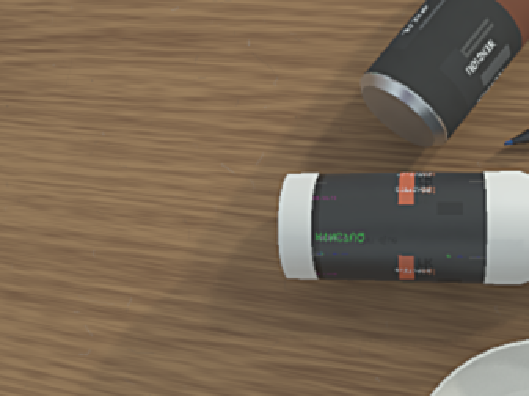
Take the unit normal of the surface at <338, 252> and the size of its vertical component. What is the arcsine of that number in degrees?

45 deg.

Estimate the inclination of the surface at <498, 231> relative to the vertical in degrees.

69 deg.

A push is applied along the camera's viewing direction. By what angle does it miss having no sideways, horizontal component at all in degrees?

25 deg.

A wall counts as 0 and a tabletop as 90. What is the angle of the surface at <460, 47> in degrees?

66 deg.

